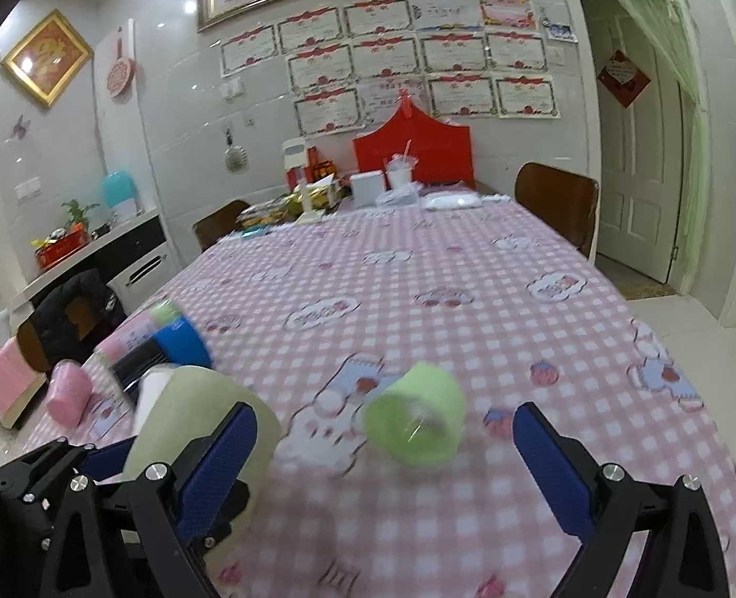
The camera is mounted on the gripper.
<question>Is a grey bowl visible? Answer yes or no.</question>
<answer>no</answer>
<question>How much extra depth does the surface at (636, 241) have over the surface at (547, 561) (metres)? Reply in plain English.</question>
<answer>It's 1.506 m farther away.</answer>
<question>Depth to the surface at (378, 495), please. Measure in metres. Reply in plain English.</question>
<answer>I'd say 0.179 m.</answer>
